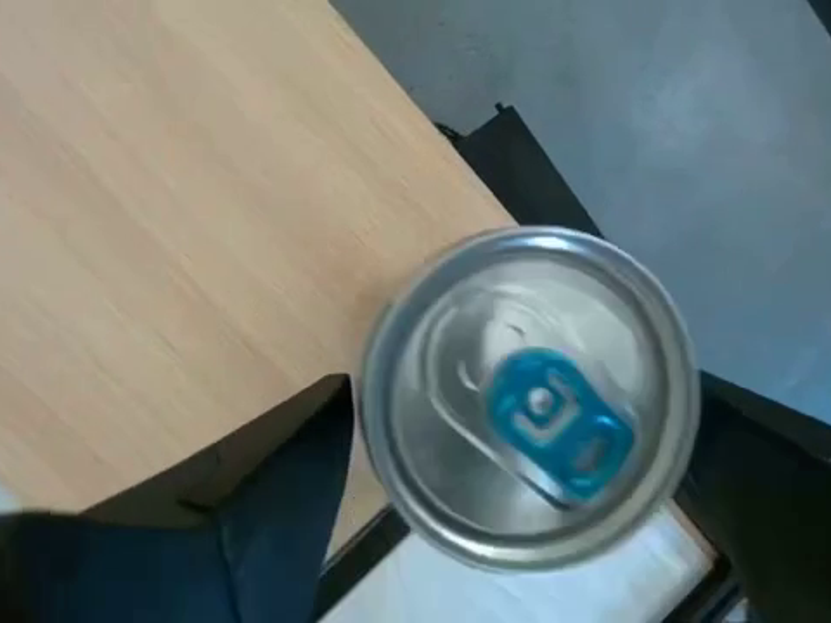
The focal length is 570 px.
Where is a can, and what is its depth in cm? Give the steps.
Pixel: (528, 390)
Endpoints: (396, 506), (665, 291)
Span in pixels = √((665 - 396)² + (506 - 291)²) = 344 px
True span ≈ 5.9 cm
Distance = focal length · true span / span in pixels = 570 · 5.9 / 344 = 9.8 cm
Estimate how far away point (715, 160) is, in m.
1.236
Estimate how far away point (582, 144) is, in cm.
118.2
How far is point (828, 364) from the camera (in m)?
1.306
